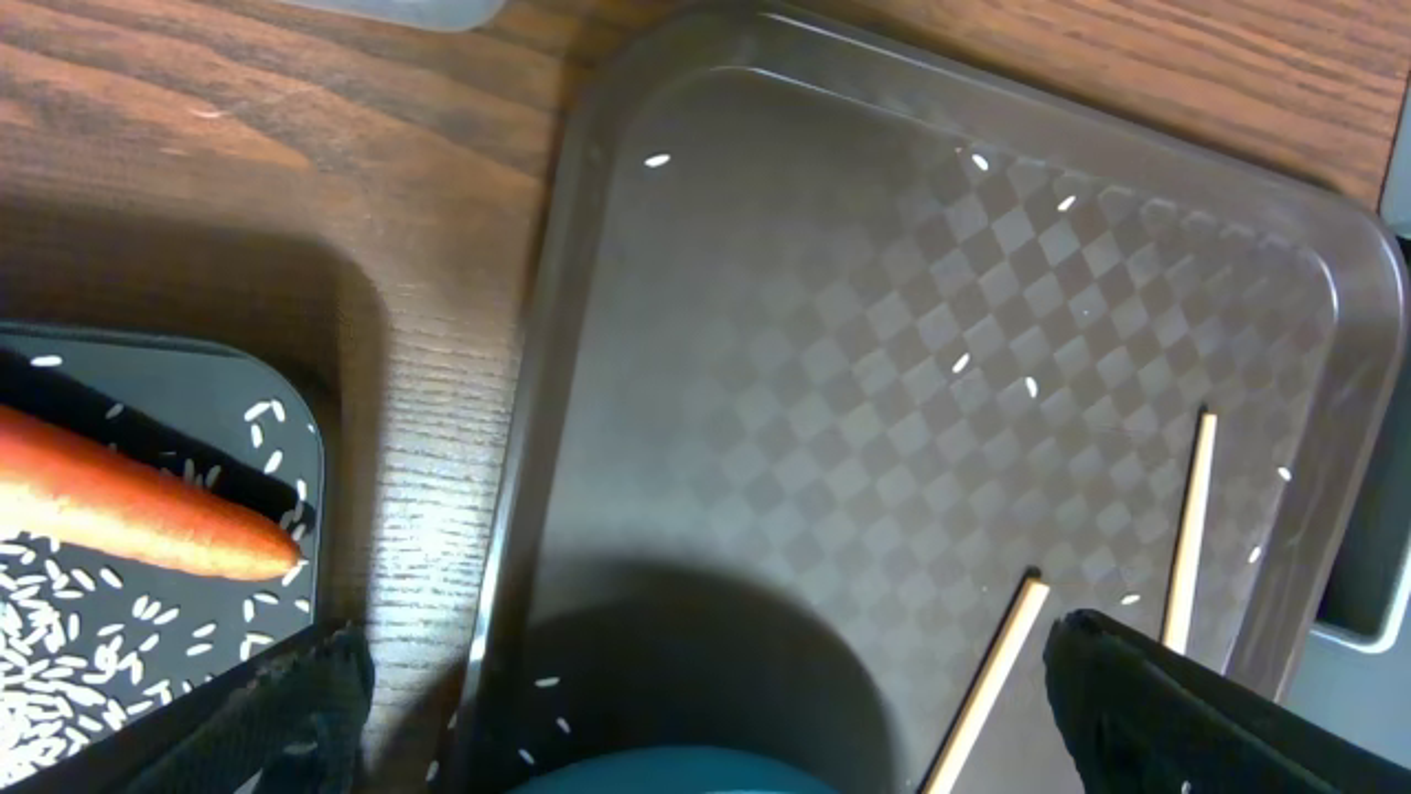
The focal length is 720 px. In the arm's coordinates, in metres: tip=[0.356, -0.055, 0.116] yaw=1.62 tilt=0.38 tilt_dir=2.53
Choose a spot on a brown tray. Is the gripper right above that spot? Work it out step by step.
Brown tray: at (885, 331)
Spot straight below the gripper: (609, 447)
Offset right in the image ≈ 0.087 m
Offset up in the image ≈ 0.034 m
Image right, in the arm's axes = (cos(yaw), sin(yaw)) = (cos(1.62), sin(1.62)) = (-0.049, 0.999)
Image up, in the arm's axes = (-sin(yaw), cos(yaw)) = (-0.999, -0.049)
Move = offset right × image right + offset up × image up = 0.087 × (-0.049, 0.999) + 0.034 × (-0.999, -0.049) = (-0.038, 0.085) m
Goal = tip + move = (0.356, -0.055) + (-0.038, 0.085) = (0.318, 0.030) m
Length of the move = √((-0.038)² + 0.085²) = 0.093 m
Lined up (within 0.02 m)? 0.093 ≥ 0.02, so no
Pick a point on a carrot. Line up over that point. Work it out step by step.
Carrot: at (133, 506)
Spot straight below the gripper: (609, 447)
Offset right in the image ≈ -0.116 m
Offset up in the image ≈ -0.005 m
Image right, in the arm's axes = (cos(yaw), sin(yaw)) = (cos(1.62), sin(1.62)) = (-0.049, 0.999)
Image up, in the arm's axes = (-sin(yaw), cos(yaw)) = (-0.999, -0.049)
Move = offset right × image right + offset up × image up = -0.116 × (-0.049, 0.999) + (-0.005) × (-0.999, -0.049) = (0.011, -0.116) m
Goal = tip + move = (0.356, -0.055) + (0.011, -0.116) = (0.367, -0.171) m
Length of the move = √(0.011² + (-0.116)²) = 0.117 m
Lined up before the move (within 0.02 m)? 0.117 ≥ 0.02, so no
